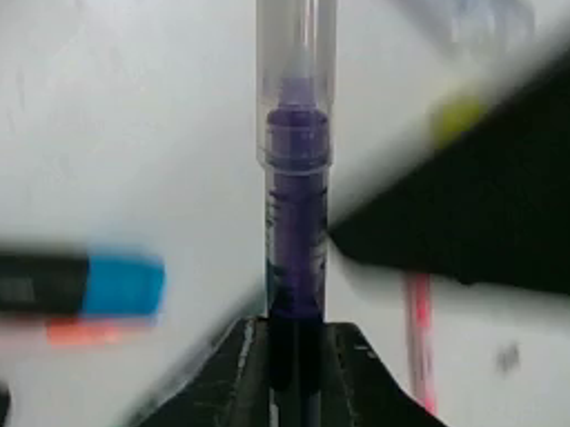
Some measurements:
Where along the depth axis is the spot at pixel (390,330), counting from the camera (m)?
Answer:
Maybe 0.441 m.
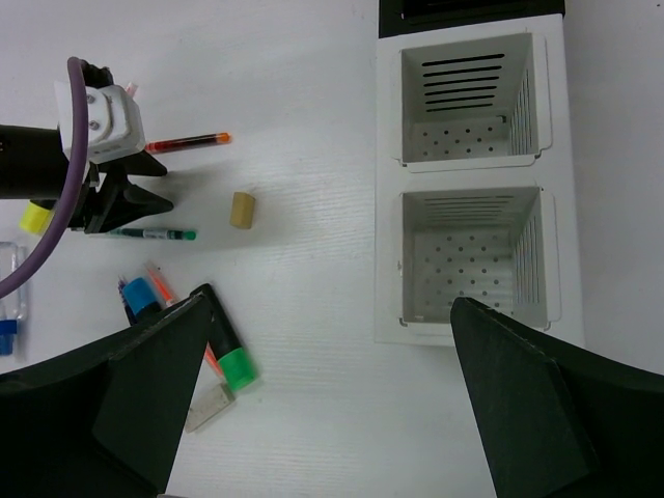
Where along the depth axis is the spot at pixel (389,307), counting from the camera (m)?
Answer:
Maybe 0.227 m.
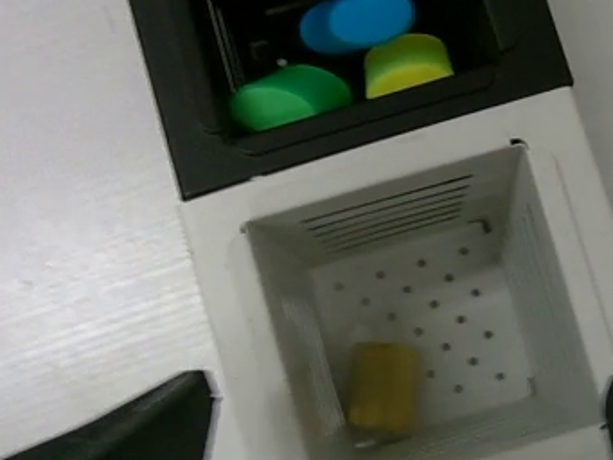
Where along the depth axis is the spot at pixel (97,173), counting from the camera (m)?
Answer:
Maybe 0.335 m.
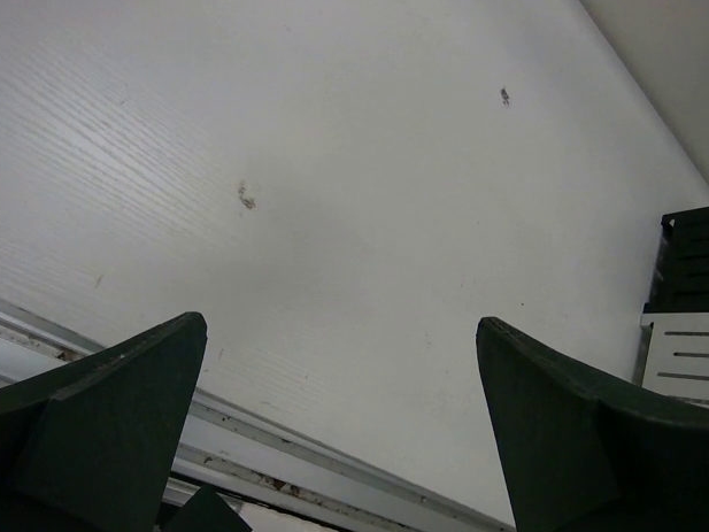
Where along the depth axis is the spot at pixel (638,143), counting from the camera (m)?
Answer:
Maybe 0.702 m.
